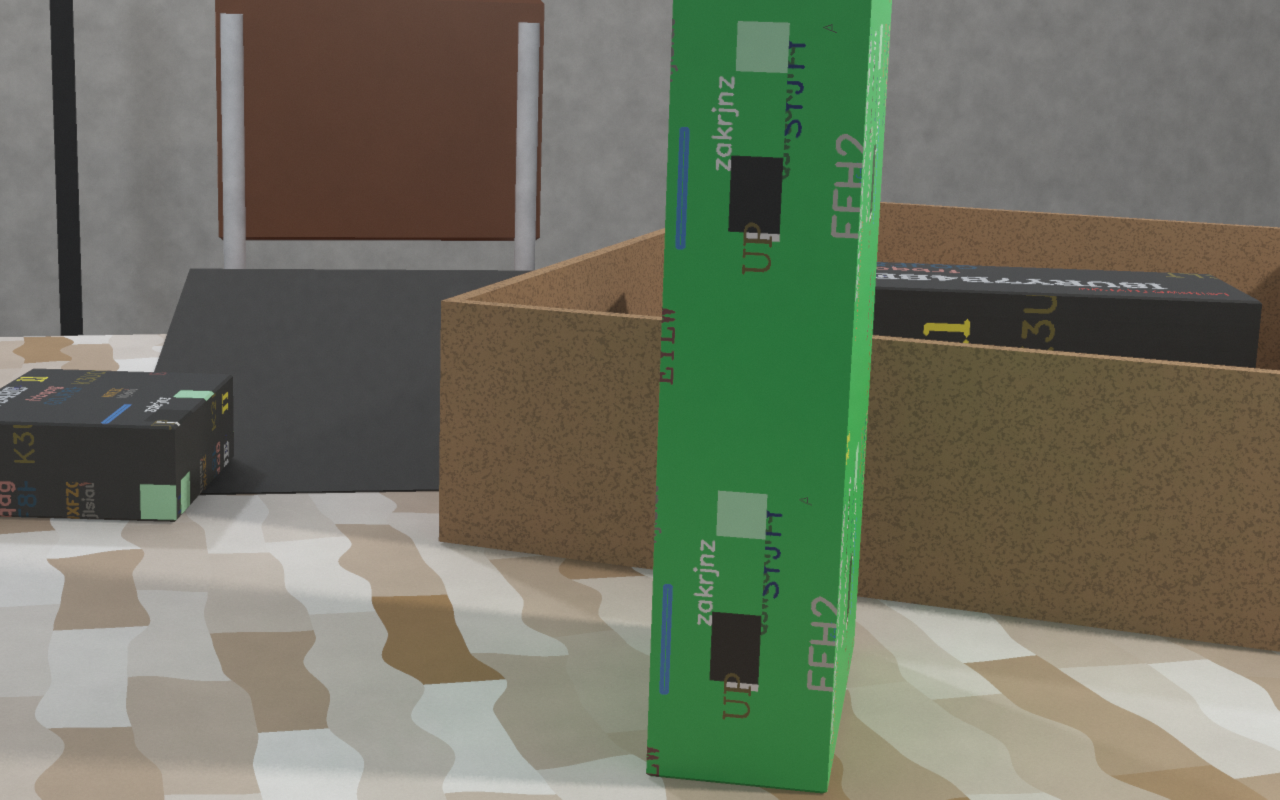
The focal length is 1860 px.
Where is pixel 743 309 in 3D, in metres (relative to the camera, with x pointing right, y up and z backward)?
(0.021, 0.019, -0.379)

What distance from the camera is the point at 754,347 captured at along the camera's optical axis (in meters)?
0.381

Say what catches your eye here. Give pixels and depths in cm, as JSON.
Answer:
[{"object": "box", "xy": [112, 443], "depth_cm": 57.8}]

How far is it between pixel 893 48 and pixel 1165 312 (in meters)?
3.999

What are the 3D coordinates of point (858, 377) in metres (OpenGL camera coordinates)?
(0.049, 0.005, -0.413)

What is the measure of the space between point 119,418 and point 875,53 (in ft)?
0.982

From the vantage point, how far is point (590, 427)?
1.799 feet

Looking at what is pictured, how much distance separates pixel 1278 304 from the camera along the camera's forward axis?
837 mm

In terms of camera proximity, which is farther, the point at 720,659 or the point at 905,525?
the point at 905,525

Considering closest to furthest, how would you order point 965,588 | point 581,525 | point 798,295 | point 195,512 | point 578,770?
1. point 798,295
2. point 578,770
3. point 965,588
4. point 581,525
5. point 195,512

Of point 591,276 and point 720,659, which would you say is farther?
point 591,276

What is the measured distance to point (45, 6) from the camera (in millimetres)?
4042

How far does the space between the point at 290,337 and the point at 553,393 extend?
1.259 ft

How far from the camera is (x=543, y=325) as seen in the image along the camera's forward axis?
54.7 cm

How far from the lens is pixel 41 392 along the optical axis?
0.620m

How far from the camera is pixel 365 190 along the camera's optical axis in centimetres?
242.3

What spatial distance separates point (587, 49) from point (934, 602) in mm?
3915

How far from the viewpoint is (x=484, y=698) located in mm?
447
